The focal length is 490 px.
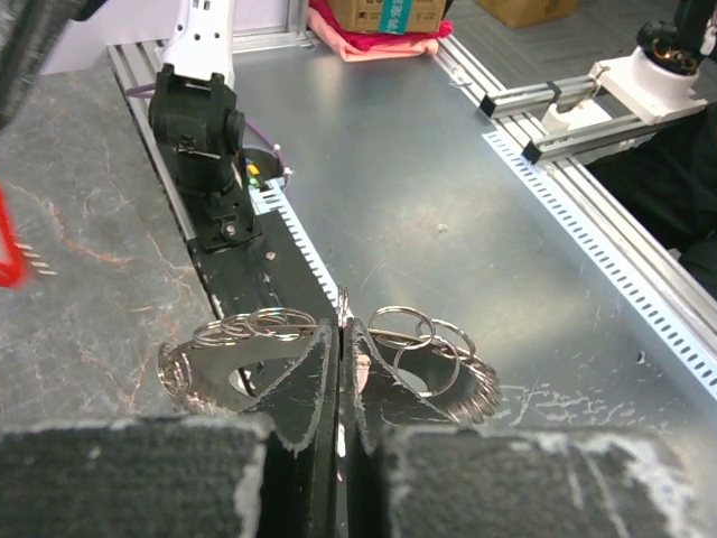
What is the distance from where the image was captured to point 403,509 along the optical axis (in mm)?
31

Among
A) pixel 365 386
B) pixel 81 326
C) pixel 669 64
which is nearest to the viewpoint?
pixel 365 386

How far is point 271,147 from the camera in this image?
644 mm

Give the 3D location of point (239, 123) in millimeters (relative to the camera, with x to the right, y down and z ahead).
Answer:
(-121, -146, 486)

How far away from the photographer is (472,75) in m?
0.831

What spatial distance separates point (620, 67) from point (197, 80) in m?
0.739

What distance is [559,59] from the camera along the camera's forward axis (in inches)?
104.29

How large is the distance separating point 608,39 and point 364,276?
312.7 centimetres

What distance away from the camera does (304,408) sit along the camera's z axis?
8.2 centimetres

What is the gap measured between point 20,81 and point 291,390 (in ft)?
0.362

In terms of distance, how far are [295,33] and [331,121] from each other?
0.229m

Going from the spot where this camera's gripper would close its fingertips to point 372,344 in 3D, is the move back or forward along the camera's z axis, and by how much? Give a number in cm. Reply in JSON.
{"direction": "back", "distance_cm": 2.7}

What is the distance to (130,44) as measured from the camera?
28.03 inches

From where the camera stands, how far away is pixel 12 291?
45.9 cm

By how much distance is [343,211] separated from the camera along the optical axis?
1.976ft

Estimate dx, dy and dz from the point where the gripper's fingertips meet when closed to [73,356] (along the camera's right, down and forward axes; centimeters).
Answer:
(-25.7, 6.2, 28.7)

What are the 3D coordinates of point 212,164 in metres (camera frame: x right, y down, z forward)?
(-0.158, -0.113, 0.518)

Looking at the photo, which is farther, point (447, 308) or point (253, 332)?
point (447, 308)

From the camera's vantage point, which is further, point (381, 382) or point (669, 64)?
point (669, 64)

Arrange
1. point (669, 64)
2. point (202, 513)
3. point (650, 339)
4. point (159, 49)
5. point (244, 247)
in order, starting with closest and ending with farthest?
point (202, 513) < point (244, 247) < point (650, 339) < point (159, 49) < point (669, 64)

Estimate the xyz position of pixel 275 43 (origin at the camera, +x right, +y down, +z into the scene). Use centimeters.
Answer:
(-13.7, -36.8, 78.5)

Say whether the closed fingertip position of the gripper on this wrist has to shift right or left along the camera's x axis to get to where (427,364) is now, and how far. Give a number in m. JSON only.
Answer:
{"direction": "right", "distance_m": 0.028}

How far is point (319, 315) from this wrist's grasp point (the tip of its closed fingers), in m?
0.361

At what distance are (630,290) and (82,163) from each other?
2.275 feet

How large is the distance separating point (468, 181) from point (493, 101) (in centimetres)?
17.7

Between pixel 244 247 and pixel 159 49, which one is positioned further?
pixel 159 49

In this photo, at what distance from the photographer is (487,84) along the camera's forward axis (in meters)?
0.822
